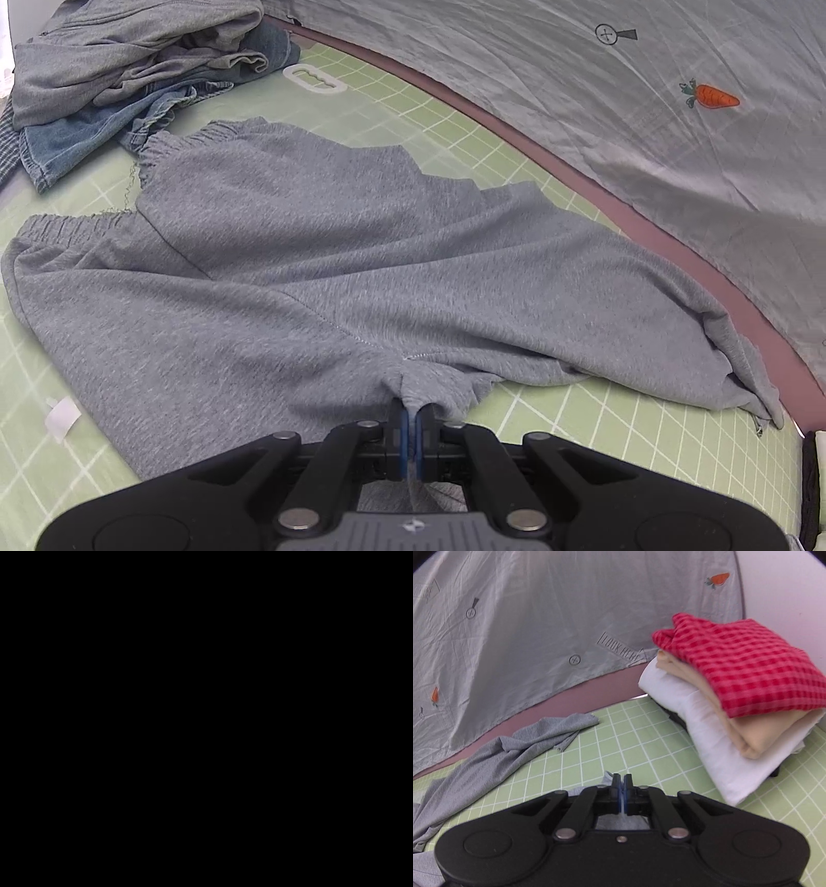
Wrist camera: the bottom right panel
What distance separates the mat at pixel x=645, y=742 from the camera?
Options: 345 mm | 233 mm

345 mm

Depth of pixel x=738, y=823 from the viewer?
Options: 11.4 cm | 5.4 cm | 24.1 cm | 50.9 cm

5.4 cm

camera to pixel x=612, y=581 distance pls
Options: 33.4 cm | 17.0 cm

33.4 cm

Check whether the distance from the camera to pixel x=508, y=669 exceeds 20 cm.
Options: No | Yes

Yes

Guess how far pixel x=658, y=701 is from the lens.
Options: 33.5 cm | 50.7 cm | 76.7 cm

33.5 cm

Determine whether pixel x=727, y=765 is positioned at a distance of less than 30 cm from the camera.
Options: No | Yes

Yes

